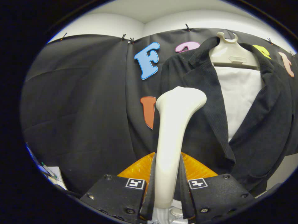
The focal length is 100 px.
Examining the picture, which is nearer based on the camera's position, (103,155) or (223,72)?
(223,72)

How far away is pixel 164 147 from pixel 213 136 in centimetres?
11.6

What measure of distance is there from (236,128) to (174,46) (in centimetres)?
80.2

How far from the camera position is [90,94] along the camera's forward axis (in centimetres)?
63.4

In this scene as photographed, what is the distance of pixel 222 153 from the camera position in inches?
5.74

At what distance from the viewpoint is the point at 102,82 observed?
0.682 m

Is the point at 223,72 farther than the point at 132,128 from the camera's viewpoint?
No

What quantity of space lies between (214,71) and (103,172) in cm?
108.1

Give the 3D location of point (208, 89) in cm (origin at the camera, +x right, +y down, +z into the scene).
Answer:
(11.6, -5.1, 16.8)

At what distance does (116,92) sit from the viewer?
77.7 centimetres

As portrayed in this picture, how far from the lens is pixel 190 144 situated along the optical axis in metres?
0.195

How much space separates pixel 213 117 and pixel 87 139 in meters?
0.807

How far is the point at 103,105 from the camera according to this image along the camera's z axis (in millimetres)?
712

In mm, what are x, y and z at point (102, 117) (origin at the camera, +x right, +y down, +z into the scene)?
(-367, 48, 716)

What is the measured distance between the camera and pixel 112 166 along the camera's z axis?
75.9 cm

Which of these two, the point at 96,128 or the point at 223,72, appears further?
the point at 96,128

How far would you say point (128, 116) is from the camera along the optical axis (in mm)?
860
